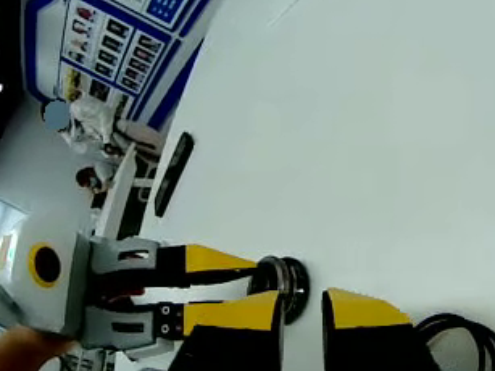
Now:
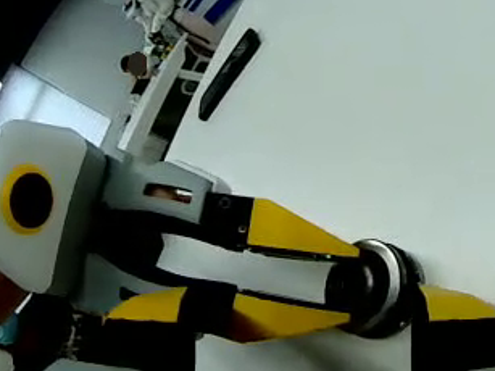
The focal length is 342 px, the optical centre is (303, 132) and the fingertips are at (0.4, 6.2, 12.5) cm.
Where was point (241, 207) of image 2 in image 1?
[178, 252]
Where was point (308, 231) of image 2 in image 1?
[223, 257]
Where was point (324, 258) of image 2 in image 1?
[238, 274]
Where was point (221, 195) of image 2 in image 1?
[166, 248]
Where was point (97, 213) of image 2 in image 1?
[89, 277]
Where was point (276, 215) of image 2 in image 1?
[201, 251]
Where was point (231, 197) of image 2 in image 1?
[172, 248]
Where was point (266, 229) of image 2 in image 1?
[196, 261]
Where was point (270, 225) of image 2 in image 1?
[198, 258]
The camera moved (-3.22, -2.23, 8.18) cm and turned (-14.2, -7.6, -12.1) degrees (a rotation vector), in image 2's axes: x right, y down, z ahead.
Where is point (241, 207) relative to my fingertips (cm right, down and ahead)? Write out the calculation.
Same point in image 1: (178, 252)
Lens distortion: too large to triangulate
Depth by eye ≈ 14.0 cm
Right of the camera = (x − centre x) × depth ÷ focal length = (241 − 303) × 14.0 ÷ 342 = -2.5 cm
Down from the camera = (y − centre y) × depth ÷ focal length = (207 − 132) × 14.0 ÷ 342 = 3.1 cm
From the fingertips = (right, down, depth) − fingertips = (-2.5, 3.1, 14.0) − (0.4, 6.2, 12.5) = (-2.9, -3.1, 1.5) cm
If I closed now, would that point be between the fingertips? no
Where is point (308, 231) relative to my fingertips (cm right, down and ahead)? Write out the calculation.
Same point in image 1: (223, 257)
Lens distortion: too large to triangulate
Depth by eye ≈ 13.2 cm
Right of the camera ≈ 0.2 cm
Down from the camera ≈ 4.0 cm
From the fingertips = (right, down, depth) − fingertips = (0.2, 4.0, 13.2) − (0.4, 6.2, 12.5) = (-0.2, -2.2, 0.7) cm
If I closed now, would that point be between the fingertips? no
